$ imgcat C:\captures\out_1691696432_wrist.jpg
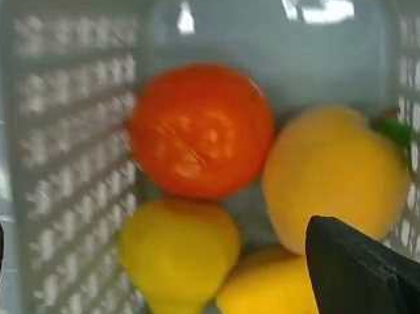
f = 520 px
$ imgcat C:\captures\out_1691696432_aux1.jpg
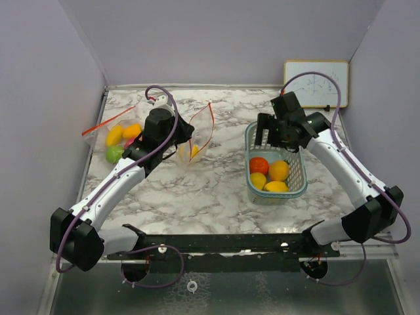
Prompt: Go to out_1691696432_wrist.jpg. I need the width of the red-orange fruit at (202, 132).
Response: Just about 3 inches.

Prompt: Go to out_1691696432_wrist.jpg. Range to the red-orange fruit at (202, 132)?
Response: Maybe 11 inches.

